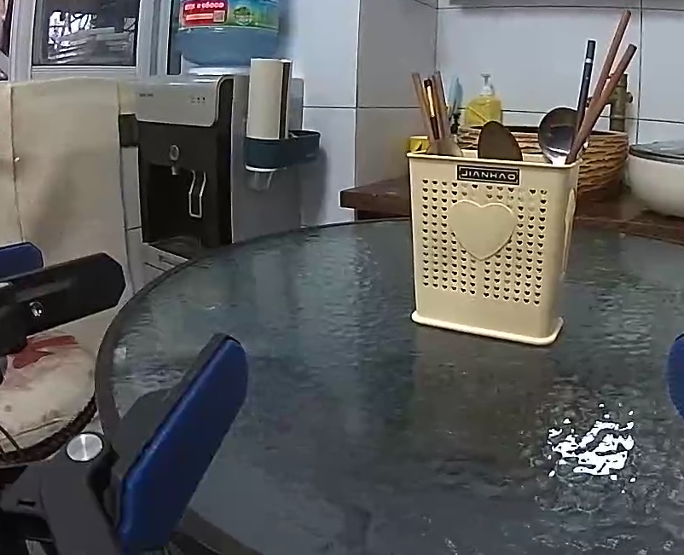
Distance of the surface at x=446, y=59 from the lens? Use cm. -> 140.0 cm.
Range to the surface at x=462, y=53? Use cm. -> 136.5 cm.
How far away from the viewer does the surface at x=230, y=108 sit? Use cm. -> 104.8 cm.
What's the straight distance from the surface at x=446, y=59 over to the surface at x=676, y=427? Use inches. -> 52.7 in.
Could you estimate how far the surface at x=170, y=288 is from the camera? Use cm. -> 57.4 cm.
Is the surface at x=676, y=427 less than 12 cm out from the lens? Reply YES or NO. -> NO.
